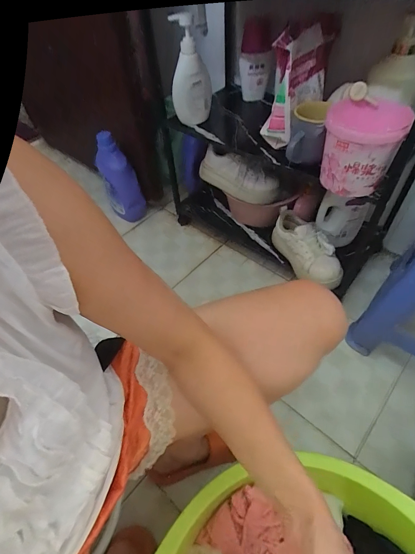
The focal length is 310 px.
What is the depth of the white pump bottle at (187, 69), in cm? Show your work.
Endpoints: (186, 11), (193, 127)
True size ≈ 27.4 cm
Apparent size = √((193 - 186)² + (127 - 11)²) = 116 px
Depth = focal length × true size / apparent size = 310 × 27.4 / 116 = 73.2 cm
